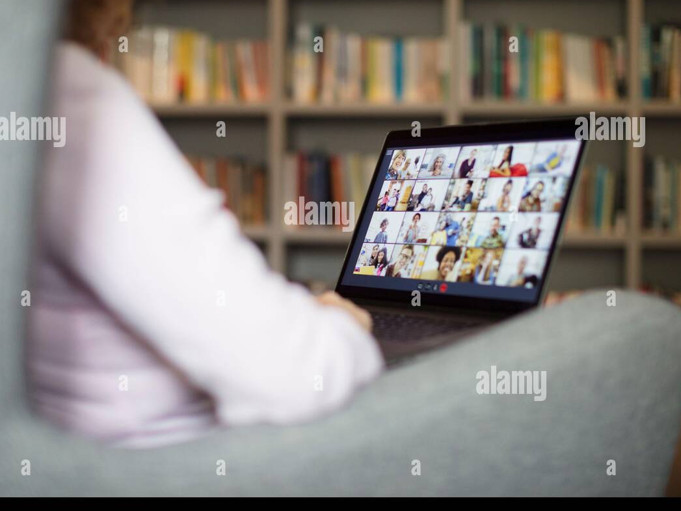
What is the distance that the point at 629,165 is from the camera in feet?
8.58

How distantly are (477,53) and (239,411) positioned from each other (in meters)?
2.31

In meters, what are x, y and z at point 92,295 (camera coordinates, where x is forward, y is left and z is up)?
(0.56, 0.19, -0.03)

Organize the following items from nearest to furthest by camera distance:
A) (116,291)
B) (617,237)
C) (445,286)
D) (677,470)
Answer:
(116,291)
(445,286)
(677,470)
(617,237)

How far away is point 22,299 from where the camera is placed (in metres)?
0.44

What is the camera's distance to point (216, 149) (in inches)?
117

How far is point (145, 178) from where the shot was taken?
1.68 feet

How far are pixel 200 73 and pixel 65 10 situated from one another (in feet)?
7.63

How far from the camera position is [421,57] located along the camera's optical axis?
2.65 metres

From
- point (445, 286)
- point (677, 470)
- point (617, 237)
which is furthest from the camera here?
point (617, 237)

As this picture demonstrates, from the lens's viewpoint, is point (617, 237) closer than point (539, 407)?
No

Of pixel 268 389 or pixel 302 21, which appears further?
pixel 302 21

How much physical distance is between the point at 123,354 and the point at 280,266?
6.93ft

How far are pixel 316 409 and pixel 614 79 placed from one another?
2.41 m

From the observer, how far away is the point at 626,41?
8.56ft

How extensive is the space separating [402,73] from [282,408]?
2.29 m

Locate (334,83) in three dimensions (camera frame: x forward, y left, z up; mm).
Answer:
(2667, 22, 637)

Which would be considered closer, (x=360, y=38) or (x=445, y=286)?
(x=445, y=286)

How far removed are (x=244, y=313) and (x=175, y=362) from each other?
0.21 ft

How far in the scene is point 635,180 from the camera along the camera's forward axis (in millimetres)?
2593

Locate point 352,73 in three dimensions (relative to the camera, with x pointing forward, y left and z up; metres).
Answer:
(2.66, -0.05, 0.67)

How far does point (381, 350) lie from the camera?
0.78 metres

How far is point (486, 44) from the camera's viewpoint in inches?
102
